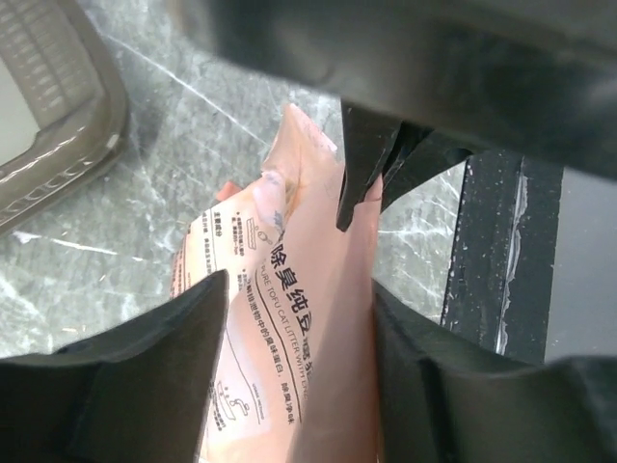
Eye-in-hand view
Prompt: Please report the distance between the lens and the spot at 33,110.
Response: 298 millimeters.

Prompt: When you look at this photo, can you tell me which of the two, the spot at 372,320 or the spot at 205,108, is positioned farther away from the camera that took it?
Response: The spot at 205,108.

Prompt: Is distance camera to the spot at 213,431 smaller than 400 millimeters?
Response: Yes.

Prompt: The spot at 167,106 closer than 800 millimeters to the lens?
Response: Yes.

